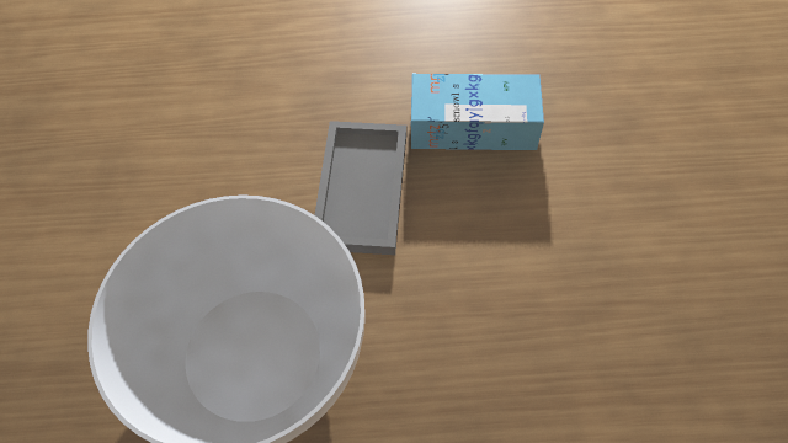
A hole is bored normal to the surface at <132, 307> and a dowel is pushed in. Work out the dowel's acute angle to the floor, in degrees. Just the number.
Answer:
19
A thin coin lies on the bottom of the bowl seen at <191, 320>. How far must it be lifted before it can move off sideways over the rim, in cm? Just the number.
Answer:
8.6
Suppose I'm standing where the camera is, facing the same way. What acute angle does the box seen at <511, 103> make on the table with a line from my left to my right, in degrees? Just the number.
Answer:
2
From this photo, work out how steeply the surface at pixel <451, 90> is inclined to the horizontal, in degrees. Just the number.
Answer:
0
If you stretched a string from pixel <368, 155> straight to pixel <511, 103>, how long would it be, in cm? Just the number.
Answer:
13.5
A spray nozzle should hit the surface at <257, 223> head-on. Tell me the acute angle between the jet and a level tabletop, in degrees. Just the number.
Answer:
14
